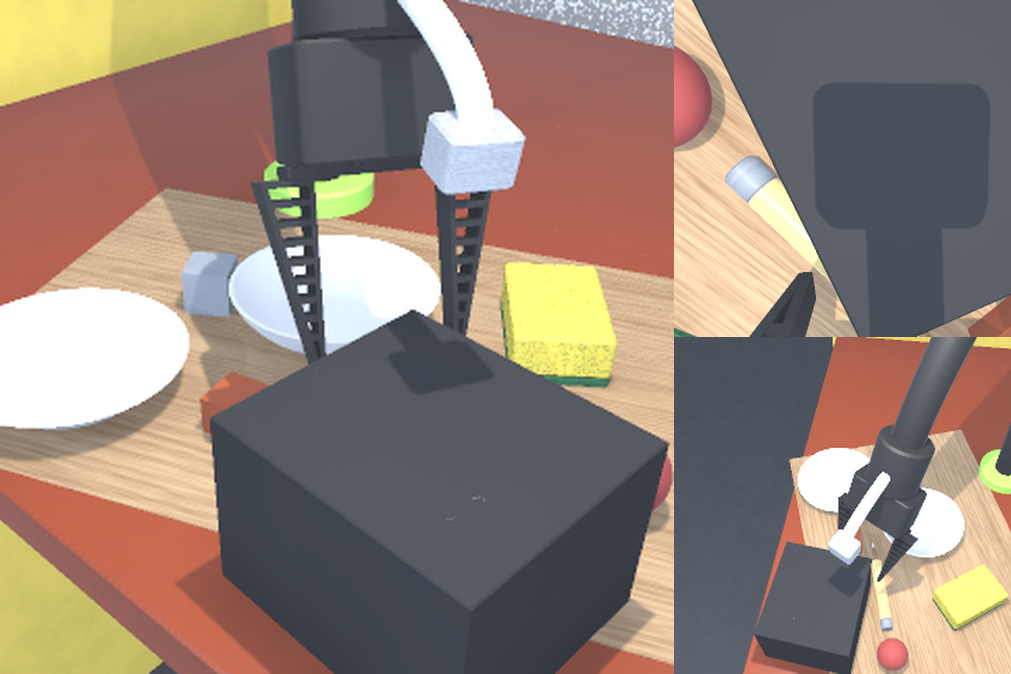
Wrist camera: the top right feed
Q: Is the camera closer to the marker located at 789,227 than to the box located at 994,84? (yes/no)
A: No.
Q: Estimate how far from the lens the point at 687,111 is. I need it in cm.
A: Roughly 16.0 centimeters.
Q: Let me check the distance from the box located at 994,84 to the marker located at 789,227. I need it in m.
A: Roughly 0.113 meters.
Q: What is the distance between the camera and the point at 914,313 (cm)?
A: Roughly 8.9 centimeters.
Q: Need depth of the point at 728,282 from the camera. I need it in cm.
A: Roughly 19.4 centimeters.
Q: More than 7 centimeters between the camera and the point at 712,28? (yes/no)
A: Yes.
